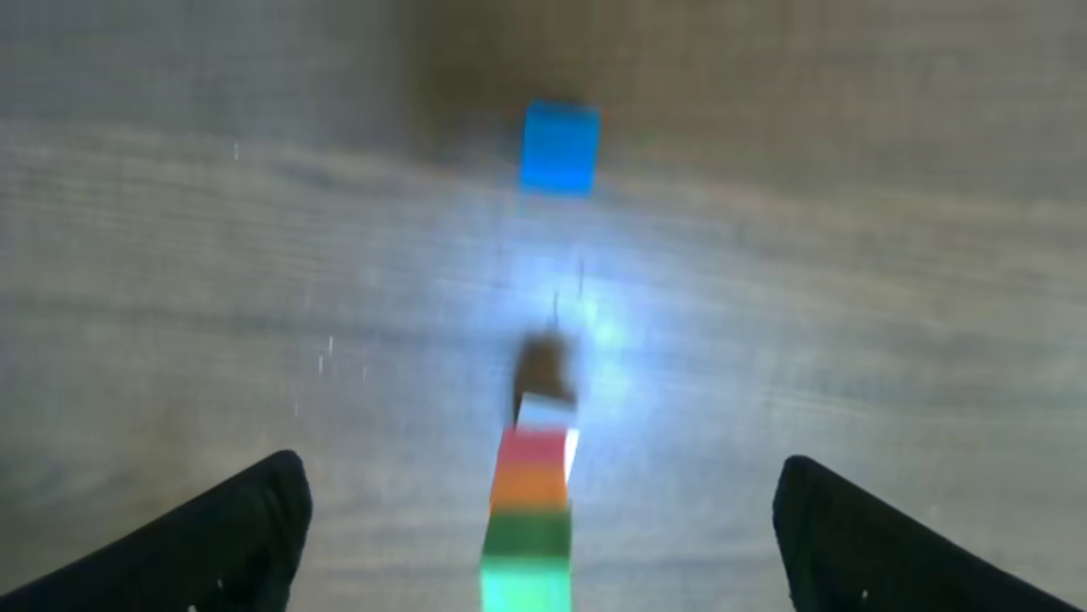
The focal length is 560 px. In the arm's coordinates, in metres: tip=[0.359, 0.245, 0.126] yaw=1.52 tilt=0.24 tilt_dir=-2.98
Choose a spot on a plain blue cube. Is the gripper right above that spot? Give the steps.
Plain blue cube: at (564, 124)
Going straight down, the gripper lands at: (563, 295)
Gap right in the image ≈ 0.000 m
Gap up in the image ≈ 0.068 m
Image right, in the arm's axes = (cos(yaw), sin(yaw)) = (cos(1.52), sin(1.52)) = (0.051, 0.999)
Image up, in the arm's axes = (-sin(yaw), cos(yaw)) = (-0.999, 0.051)
Move = gap right * image right + gap up * image up = 0.000 * (0.051, 0.999) + 0.068 * (-0.999, 0.051) = (-0.068, 0.003) m
Target = tip + move = (0.359, 0.245) + (-0.068, 0.003) = (0.291, 0.248) m
Distance to move = sqrt((-0.068)^2 + 0.003^2) = 0.068 m
Lined up (within 0.02 m)? 0.068 >= 0.02, so no
